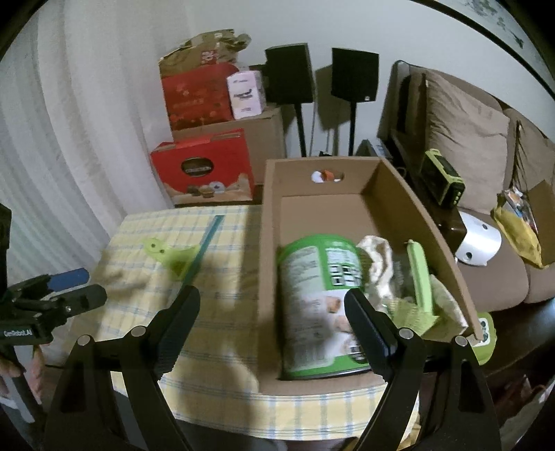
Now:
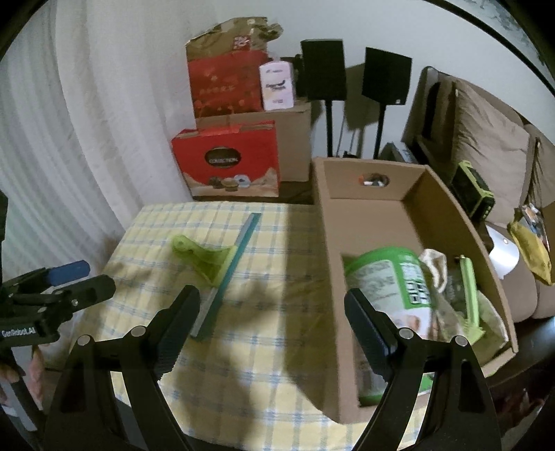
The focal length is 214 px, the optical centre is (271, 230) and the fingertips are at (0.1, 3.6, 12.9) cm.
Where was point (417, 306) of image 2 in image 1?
[339, 287]
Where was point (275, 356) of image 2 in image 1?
[228, 339]
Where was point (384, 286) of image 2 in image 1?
[307, 269]
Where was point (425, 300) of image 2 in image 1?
[351, 282]
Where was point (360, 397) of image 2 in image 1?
[283, 372]
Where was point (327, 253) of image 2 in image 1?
[260, 243]
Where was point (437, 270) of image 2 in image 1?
[379, 255]
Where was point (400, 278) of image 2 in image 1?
[324, 261]
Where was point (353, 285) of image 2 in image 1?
[284, 271]
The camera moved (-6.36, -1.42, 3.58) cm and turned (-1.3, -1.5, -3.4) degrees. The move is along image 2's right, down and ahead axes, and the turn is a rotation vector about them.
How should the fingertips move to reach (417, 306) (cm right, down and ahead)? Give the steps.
Same point in image 1: (339, 287)
Lens distortion: too large to triangulate
Depth ≈ 14.6 cm
Right of the camera ≈ 12.7 cm
Down from the camera ≈ 6.6 cm
Offset = (right, down, depth) − fingertips = (12.7, 6.6, 14.6) − (0.1, 3.6, 12.9) = (12.6, 3.0, 1.7) cm
Is that point where the fingertips would close? no
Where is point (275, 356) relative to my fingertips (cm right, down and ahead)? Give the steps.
Same point in image 1: (228, 339)
Lens distortion: too large to triangulate
Depth ≈ 22.2 cm
Right of the camera ≈ 0.5 cm
Down from the camera ≈ 15.0 cm
Offset = (right, down, depth) − fingertips = (0.5, 15.0, 22.2) − (0.1, 3.6, 12.9) = (0.4, 11.4, 9.3) cm
Is that point where the fingertips would close? no
